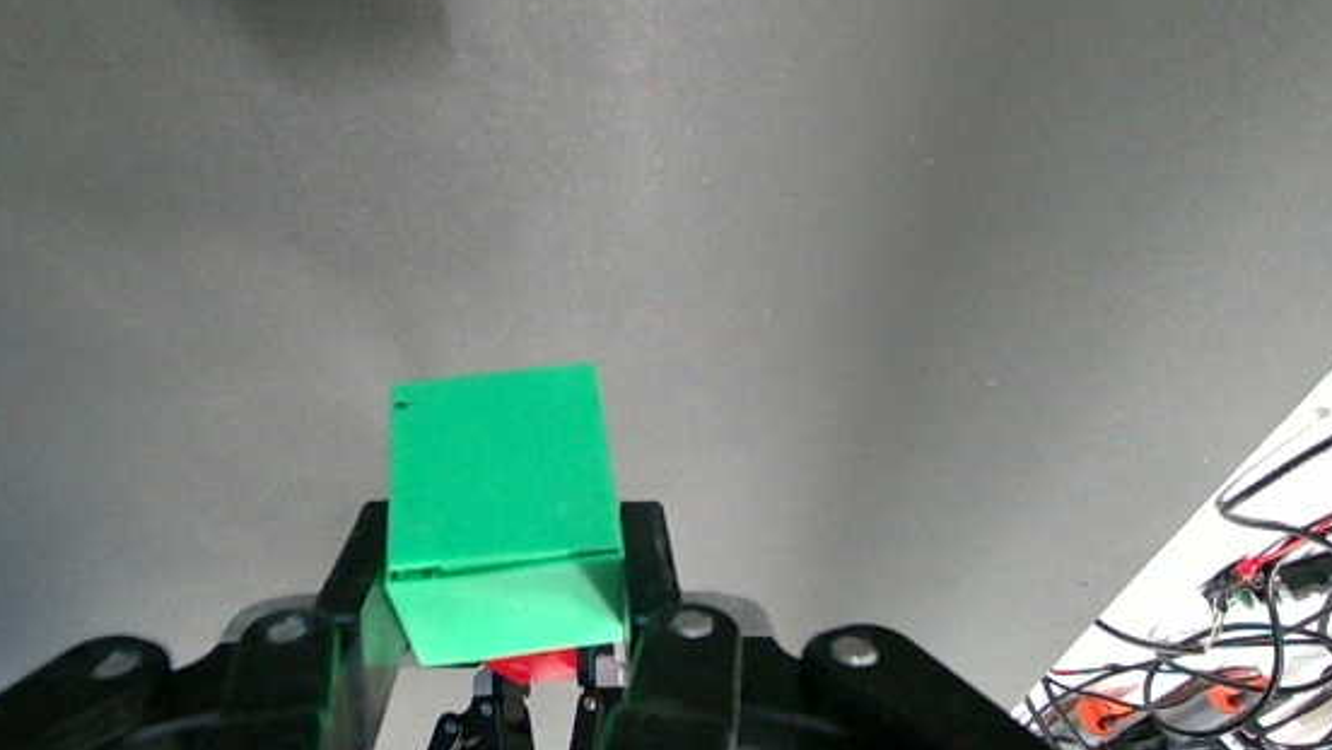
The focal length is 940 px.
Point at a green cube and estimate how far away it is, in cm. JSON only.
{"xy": [505, 555], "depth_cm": 12.9}
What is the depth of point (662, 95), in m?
0.217
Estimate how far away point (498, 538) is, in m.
0.131
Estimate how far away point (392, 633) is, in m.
0.145
